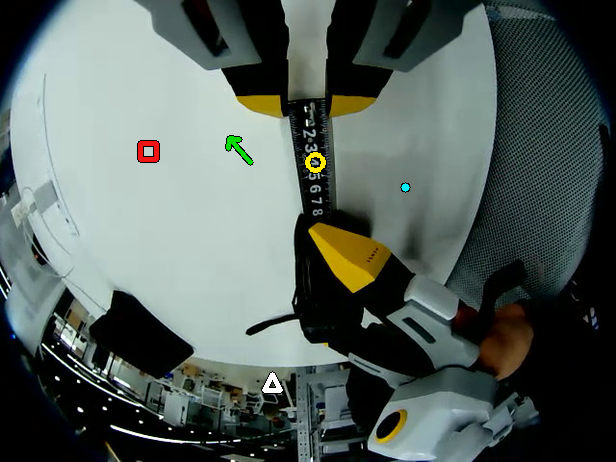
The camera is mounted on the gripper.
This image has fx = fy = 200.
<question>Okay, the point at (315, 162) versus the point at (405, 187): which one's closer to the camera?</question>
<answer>The point at (315, 162).</answer>
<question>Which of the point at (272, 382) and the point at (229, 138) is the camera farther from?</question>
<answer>The point at (272, 382).</answer>
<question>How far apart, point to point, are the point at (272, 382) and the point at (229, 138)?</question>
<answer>Approximately 401.1 cm.</answer>
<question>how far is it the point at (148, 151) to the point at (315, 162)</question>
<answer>Approximately 14.4 cm.</answer>
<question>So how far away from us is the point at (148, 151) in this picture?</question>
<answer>Approximately 13.1 cm.</answer>
